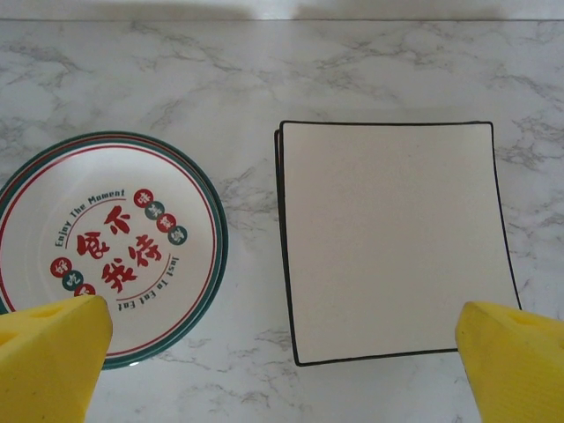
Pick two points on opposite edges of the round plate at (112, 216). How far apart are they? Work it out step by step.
Actual span ~ 19.1 cm
Edge pixels: (114, 132), (114, 367)
Span in pixels = 367 - 132 = 235 px
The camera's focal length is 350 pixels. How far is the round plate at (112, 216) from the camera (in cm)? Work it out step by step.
Distance = focal length * actual span / span in pixels = 350 * 19.1 / 235 = 28.4 cm
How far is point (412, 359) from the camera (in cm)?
32.5
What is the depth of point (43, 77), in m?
0.340
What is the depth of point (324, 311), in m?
0.302
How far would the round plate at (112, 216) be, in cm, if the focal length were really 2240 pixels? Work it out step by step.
Distance = focal length * actual span / span in pixels = 2240 * 19.1 / 235 = 182.1 cm
